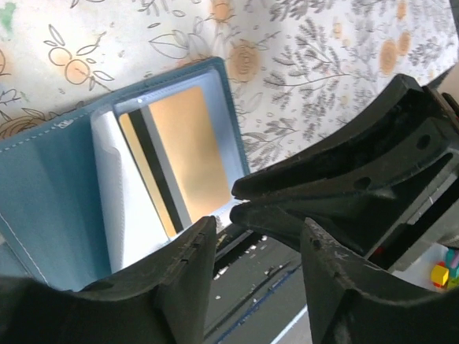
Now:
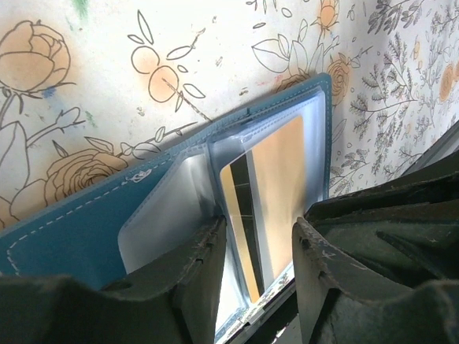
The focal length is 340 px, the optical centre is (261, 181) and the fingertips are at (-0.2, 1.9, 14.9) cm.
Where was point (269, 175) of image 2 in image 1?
[169, 125]
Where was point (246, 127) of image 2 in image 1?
[144, 94]
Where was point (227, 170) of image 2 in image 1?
[125, 116]
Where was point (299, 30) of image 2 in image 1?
[194, 25]
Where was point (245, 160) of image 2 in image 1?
[141, 111]
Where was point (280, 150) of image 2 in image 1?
[180, 110]
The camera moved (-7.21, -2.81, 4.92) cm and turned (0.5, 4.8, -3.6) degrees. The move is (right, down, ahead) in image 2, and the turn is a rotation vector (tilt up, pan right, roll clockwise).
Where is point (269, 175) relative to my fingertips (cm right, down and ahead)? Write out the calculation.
In image 1: (169, 125)
Lens distortion: small
Corrected for the turn = (169, 125) rotated by (-0.5, -4.8, 3.6) degrees = (142, 120)
Parallax in x = 142 - 269 = -127 px
Pixels from centre = 142 - 261 = -119 px
Depth = (focal length * move right - pixels from centre * move ahead) / parallax = (340 * (-7.21) - (-119) * 4.92) / (-127) = (-2451.4 - (-585.48)) / (-127) = -1865.92 / (-127) = 14.7 cm
Right of the camera = (x - centre x) * depth / focal length = (269 - 261) * 14.7 / 340 = 0.3 cm
Down from the camera = (y - centre y) * depth / focal length = (175 - 181) * 14.7 / 340 = -0.3 cm
Offset = (right, down, depth) - fingertips = (0.3, -0.3, 14.7) - (-0.2, 1.9, 14.9) = (0.5, -2.2, -0.2) cm
Between the fingers? maybe
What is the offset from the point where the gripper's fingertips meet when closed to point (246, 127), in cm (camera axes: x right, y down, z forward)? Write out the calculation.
In image 1: (144, 94)
Lens distortion: small
Corrected for the turn = (144, 94) rotated by (-0.5, -4.8, 3.6) degrees = (117, 86)
Parallax in x = 117 - 246 = -129 px
Pixels from centre = 117 - 261 = -144 px
Depth = (focal length * move right - pixels from centre * move ahead) / parallax = (340 * (-7.21) - (-144) * 4.92) / (-129) = (-2451.4 - (-708.48)) / (-129) = -1742.92 / (-129) = 13.5 cm
Right of the camera = (x - centre x) * depth / focal length = (246 - 261) * 13.5 / 340 = -0.6 cm
Down from the camera = (y - centre y) * depth / focal length = (127 - 181) * 13.5 / 340 = -2.1 cm
Offset = (right, down, depth) - fingertips = (-0.6, -2.1, 13.5) - (-0.2, 1.9, 14.9) = (-0.4, -4.0, -1.4) cm
Between the fingers? no
